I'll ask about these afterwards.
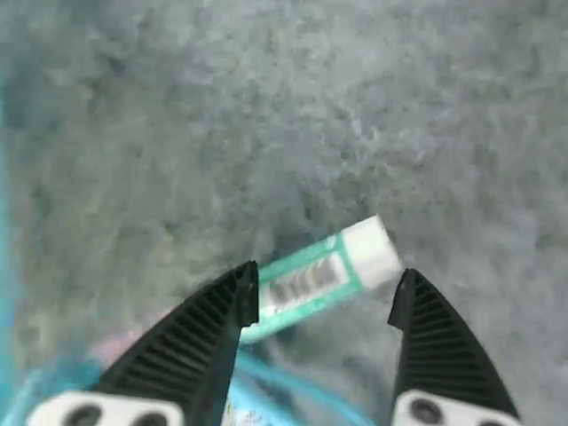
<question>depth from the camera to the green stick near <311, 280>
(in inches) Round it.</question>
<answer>Around 5 in.</answer>
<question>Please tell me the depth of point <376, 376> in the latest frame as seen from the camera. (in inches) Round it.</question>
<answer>Estimated at 6 in.</answer>
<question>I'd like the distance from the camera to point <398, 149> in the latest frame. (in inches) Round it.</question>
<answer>5 in or so.</answer>
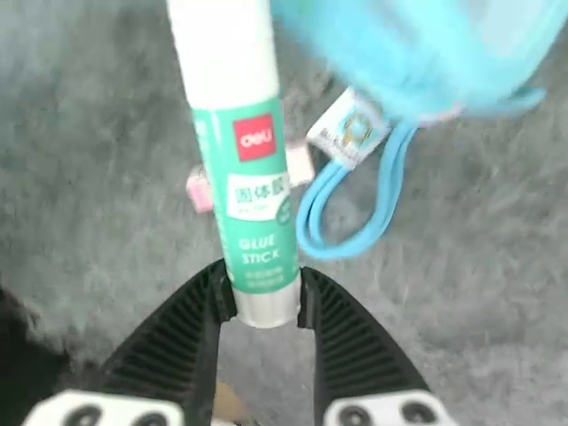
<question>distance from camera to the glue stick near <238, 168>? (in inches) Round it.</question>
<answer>Its depth is about 4 in.</answer>
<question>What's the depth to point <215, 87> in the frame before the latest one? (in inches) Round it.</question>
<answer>It's about 5 in away.</answer>
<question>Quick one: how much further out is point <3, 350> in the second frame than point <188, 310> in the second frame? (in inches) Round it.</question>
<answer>Roughly 5 in.</answer>
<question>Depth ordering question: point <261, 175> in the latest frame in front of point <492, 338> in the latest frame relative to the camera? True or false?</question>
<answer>true</answer>
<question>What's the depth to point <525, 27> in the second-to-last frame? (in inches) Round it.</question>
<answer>5 in, roughly.</answer>
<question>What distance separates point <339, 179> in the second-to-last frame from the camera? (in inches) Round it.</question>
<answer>About 5 in.</answer>
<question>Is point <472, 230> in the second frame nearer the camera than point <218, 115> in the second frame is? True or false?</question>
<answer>false</answer>
